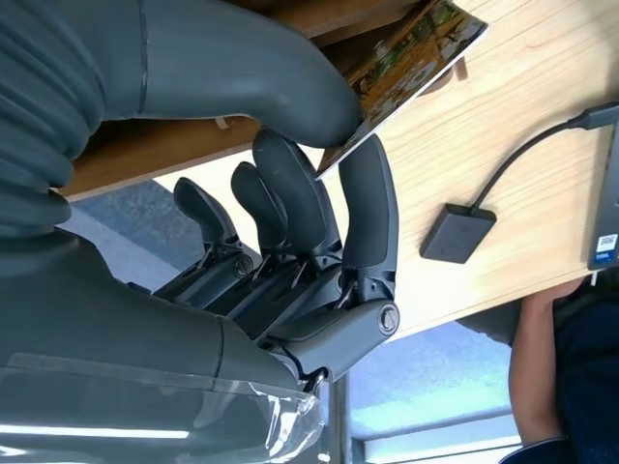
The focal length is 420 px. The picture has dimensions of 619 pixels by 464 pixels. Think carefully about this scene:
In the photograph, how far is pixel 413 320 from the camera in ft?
1.88

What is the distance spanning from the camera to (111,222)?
1.24m

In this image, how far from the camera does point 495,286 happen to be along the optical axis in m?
0.52

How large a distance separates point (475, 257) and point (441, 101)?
21.4cm

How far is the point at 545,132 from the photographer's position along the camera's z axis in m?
0.35

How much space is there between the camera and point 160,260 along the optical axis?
1.33 metres

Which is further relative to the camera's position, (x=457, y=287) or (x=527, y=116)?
(x=457, y=287)

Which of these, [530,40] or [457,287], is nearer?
[530,40]

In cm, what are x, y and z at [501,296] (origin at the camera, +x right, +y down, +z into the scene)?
(25.3, 8.5, 53.2)

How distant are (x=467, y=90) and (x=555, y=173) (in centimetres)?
13.9

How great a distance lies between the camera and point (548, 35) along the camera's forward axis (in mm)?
296

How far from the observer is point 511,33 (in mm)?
295

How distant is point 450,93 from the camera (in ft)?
1.08

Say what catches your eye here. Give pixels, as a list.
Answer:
- card (406, 58)

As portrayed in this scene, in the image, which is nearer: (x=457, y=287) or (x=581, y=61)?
(x=581, y=61)

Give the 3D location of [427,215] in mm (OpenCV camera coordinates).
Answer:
(122, -17, 425)

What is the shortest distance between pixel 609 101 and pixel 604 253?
0.669ft

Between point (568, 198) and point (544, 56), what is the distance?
16.9 centimetres
